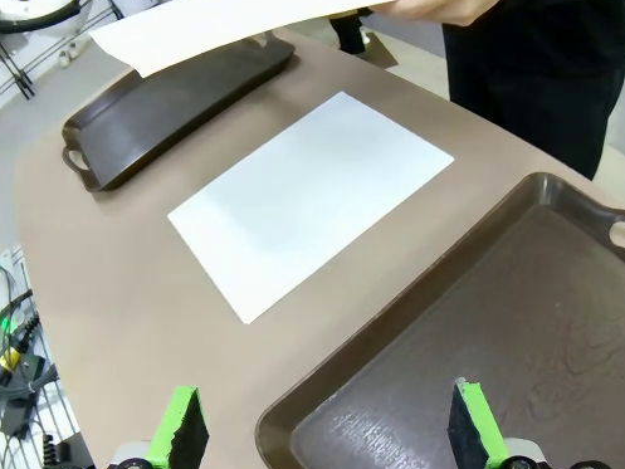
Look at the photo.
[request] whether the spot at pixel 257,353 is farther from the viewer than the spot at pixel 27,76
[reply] No
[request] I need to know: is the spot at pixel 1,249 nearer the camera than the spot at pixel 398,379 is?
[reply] No
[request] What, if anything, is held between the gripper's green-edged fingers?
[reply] Nothing
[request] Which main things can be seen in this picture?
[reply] Two trays, white sheets, a table, a person, cables, gripper fingers
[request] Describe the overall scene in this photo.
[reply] A robot gripper with green-edged fingers is above a tan table that has two dark brown trays and a white sheet lying on it. A person in dark clothing stands at the far side, holding another white sheet over the table. Cables and metal wire structures can be seen off to the left.
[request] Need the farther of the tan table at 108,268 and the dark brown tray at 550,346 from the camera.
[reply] The tan table
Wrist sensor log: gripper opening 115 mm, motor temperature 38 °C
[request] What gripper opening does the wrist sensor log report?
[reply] The log reports a gripper opening of 115 mm.
